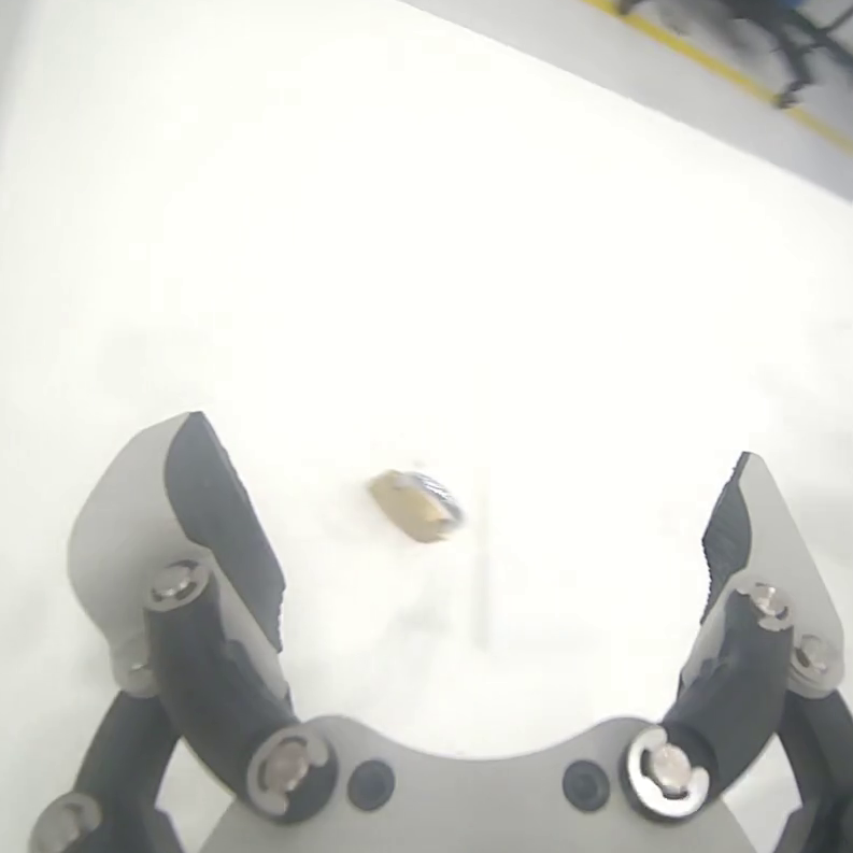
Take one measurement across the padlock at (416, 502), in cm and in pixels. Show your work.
True span ≈ 4.5 cm
Endpoints: (388, 470), (448, 538)
Span in the image = √((448 - 388)² + (538 - 470)²) = 91 px
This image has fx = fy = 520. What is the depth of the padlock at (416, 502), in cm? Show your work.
Depth = focal length · true span / span in the image = 520 · 4.5 / 91 = 25.7 cm
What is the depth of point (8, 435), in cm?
20.0
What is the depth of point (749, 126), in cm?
211.6
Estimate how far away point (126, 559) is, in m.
0.079
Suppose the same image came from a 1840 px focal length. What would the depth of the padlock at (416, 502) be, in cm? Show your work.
Depth = focal length · true span / span in the image = 1840 · 4.5 / 91 = 91.0 cm
